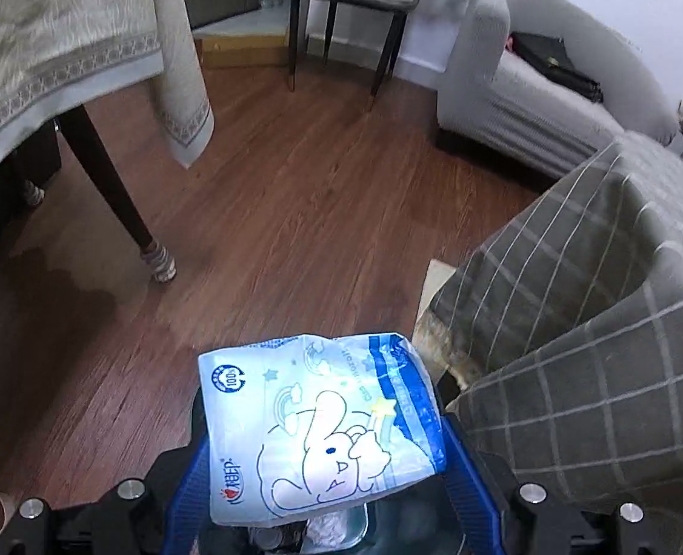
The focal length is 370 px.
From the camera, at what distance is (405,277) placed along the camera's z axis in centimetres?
77.9

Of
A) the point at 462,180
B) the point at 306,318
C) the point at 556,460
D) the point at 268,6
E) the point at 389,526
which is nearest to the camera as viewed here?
the point at 556,460

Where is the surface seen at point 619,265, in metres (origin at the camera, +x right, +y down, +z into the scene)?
(0.174, -0.013, 0.187)

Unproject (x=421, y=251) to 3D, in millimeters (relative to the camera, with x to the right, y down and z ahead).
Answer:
(182, -62, 837)

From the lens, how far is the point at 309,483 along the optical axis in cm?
8.9

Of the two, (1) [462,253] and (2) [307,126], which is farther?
(2) [307,126]

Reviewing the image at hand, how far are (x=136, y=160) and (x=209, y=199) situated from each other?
30.9cm

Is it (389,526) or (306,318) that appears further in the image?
(306,318)

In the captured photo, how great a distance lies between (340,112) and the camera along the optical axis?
3.899 ft

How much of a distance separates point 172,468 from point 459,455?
0.08 m

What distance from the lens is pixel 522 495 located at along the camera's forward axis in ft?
0.22

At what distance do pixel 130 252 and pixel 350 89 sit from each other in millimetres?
1044

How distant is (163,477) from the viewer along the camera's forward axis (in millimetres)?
73

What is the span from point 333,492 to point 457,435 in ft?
0.13

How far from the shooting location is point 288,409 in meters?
0.10

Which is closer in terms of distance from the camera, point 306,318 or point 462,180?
point 306,318

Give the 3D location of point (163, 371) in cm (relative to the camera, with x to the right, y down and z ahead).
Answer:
(-30.3, 15.3, 56.6)

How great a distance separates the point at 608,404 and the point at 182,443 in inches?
21.96

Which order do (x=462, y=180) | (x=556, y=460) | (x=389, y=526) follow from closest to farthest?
(x=556, y=460)
(x=389, y=526)
(x=462, y=180)

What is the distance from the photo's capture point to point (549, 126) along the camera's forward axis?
2.919ft

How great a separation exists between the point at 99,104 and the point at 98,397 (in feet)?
3.88

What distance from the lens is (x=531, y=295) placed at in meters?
0.27

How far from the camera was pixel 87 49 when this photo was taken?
23.8 cm
